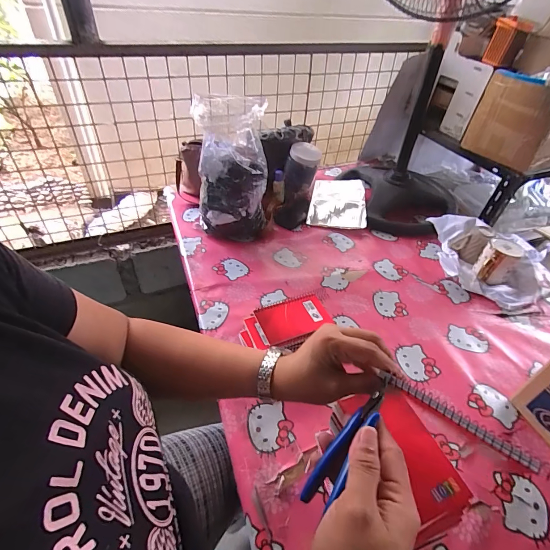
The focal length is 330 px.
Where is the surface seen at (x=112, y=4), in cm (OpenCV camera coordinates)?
(-86.3, -143.8, 176.2)

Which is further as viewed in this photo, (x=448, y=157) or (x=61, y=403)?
(x=448, y=157)

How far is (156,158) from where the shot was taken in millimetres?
1012

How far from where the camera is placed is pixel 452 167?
1.439m

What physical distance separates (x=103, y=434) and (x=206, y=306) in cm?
48.0

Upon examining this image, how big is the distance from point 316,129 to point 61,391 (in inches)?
45.03

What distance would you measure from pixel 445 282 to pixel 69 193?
1084mm

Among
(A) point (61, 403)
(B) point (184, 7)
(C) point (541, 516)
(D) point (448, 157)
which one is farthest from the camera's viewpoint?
(B) point (184, 7)

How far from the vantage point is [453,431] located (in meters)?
0.550

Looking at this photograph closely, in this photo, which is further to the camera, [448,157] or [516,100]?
[448,157]

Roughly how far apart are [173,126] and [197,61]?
0.185 metres

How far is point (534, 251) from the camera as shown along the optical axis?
0.851 m

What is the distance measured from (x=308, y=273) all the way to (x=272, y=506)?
500 millimetres

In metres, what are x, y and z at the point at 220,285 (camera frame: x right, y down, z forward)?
(-0.128, 0.023, 0.773)

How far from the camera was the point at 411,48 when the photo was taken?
1.103m

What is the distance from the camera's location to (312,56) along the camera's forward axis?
99.6cm

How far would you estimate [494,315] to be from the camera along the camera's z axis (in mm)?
756

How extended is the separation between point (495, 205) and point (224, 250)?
0.843m

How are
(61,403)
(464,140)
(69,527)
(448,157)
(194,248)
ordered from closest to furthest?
(69,527) < (61,403) < (194,248) < (464,140) < (448,157)

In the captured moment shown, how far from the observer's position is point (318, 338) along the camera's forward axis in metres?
0.328

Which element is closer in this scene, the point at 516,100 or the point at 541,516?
the point at 541,516

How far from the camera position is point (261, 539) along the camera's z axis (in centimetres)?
43.8

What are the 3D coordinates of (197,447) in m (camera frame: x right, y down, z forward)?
(-0.132, 0.293, 0.564)
